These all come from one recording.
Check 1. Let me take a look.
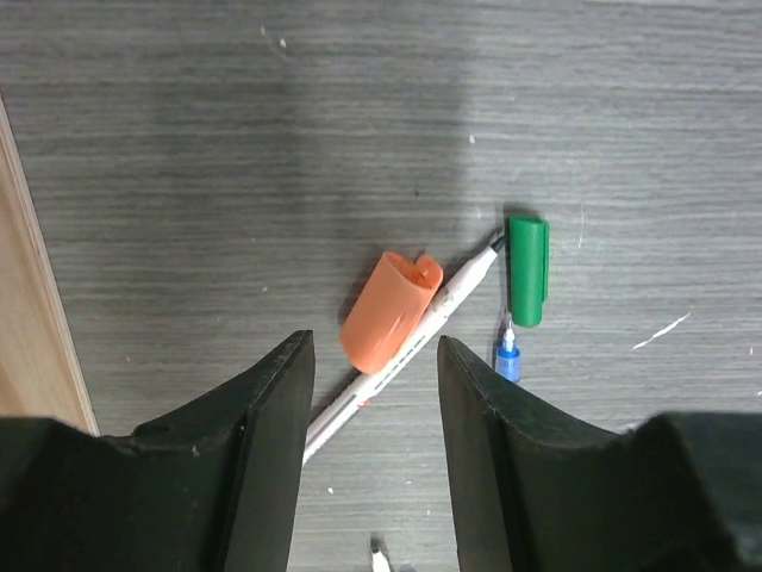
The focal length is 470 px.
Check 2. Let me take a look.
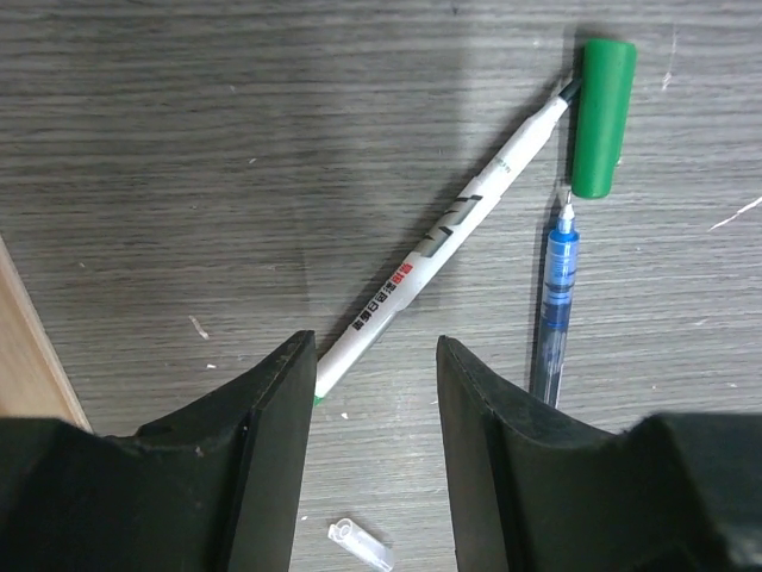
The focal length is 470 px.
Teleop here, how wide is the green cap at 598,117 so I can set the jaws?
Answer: 12 millimeters
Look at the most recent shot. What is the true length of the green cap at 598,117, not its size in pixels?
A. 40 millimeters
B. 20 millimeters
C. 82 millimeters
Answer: A
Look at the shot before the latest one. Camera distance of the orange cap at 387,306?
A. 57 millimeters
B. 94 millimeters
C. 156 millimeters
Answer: C
